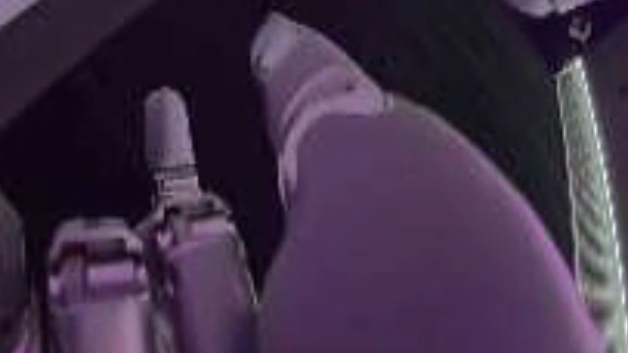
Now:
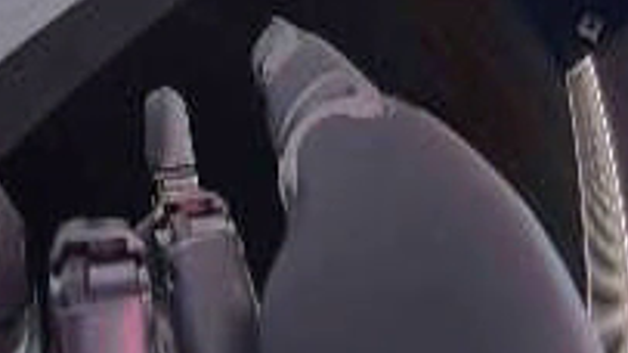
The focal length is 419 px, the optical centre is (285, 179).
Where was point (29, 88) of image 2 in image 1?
[1, 84]
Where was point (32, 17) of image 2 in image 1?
out of view
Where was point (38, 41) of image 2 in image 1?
[9, 35]
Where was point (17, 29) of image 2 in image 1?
out of view
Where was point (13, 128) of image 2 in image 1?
out of view
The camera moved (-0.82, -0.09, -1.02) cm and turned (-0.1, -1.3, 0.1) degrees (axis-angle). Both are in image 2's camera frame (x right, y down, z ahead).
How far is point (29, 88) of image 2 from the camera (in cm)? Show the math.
Match in image 1: (1, 84)
Lens distortion: too large to triangulate
Depth by eye: about 24.6 cm
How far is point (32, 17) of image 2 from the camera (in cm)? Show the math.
Match in image 1: out of view, so can't triangulate
Depth by eye: about 18.8 cm
